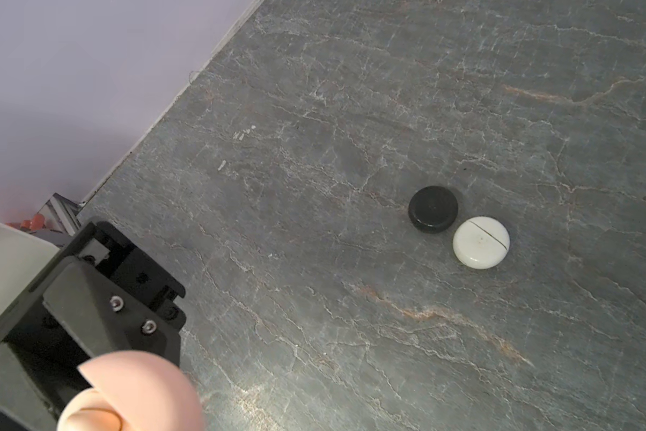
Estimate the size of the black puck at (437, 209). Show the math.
Physical span ≈ 4.9 cm
Edge pixels: (408, 209), (457, 209)
Span in pixels = 457 - 408 = 49 px
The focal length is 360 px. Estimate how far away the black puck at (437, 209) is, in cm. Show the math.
Depth = focal length · physical span / span in pixels = 360 · 4.9 / 49 = 36.0 cm
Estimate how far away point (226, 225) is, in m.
0.490
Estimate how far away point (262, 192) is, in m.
0.485
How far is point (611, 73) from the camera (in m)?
0.373
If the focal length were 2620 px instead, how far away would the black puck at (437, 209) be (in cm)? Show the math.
Depth = focal length · physical span / span in pixels = 2620 · 4.9 / 49 = 262.0 cm
